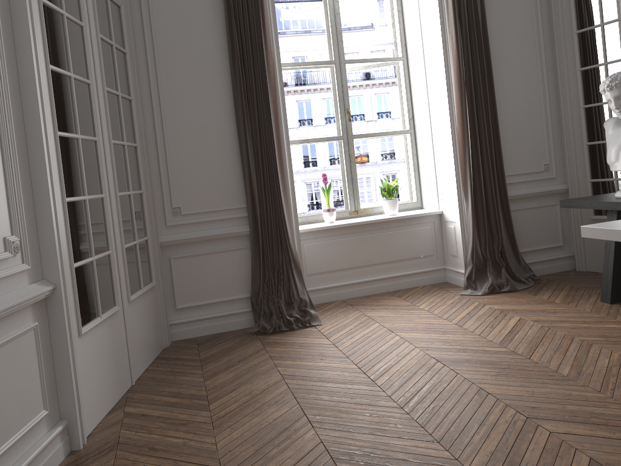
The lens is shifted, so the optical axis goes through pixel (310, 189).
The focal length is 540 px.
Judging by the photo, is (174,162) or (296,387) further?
(174,162)

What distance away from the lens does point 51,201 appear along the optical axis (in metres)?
2.48

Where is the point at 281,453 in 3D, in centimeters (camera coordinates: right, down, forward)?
(-13, 112, 228)

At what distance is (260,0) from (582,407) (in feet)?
11.4

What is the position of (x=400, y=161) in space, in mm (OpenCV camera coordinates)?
(1392, -438, 8286)

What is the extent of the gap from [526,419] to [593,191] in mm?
3102

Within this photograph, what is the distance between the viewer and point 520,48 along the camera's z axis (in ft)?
16.3

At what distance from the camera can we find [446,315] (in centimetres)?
403

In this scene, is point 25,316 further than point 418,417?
No

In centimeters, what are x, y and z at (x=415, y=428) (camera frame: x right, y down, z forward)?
(46, 106, 237)

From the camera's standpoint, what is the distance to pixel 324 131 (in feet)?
26.8

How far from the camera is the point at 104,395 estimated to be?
2.88 m

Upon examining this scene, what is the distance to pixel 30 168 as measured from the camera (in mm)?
2473

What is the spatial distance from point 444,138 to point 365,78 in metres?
3.57

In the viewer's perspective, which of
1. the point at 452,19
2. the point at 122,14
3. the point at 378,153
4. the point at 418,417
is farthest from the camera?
the point at 378,153

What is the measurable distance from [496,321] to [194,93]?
282 centimetres

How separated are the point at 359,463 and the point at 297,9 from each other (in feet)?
23.1

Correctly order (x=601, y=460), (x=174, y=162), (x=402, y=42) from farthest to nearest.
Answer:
(x=402, y=42) → (x=174, y=162) → (x=601, y=460)

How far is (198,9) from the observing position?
422 cm

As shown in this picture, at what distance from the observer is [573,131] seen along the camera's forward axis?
4.91 metres

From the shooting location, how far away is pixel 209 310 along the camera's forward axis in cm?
424

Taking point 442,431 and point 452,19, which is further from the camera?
point 452,19

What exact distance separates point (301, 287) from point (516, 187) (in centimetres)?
225
